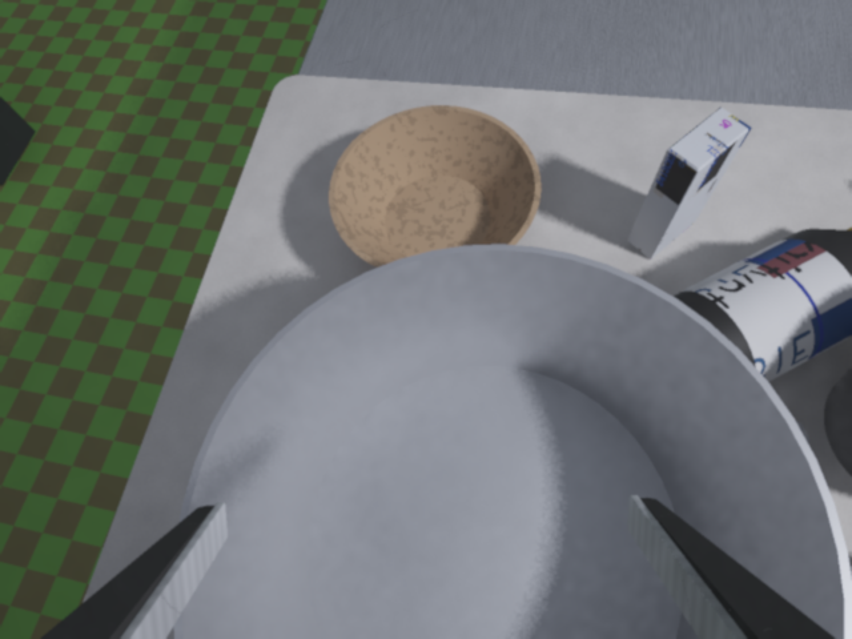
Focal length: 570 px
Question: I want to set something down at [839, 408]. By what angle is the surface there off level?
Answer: 82 deg

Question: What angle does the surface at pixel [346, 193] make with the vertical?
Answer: 35 deg

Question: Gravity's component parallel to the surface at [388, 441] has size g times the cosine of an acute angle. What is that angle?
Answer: 90 deg

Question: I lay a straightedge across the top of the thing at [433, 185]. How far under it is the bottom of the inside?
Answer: 2.6 centimetres

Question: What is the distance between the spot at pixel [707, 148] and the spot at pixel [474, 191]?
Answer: 11.0 centimetres

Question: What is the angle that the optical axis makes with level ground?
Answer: 65 deg

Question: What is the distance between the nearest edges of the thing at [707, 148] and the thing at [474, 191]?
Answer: 4.5 centimetres

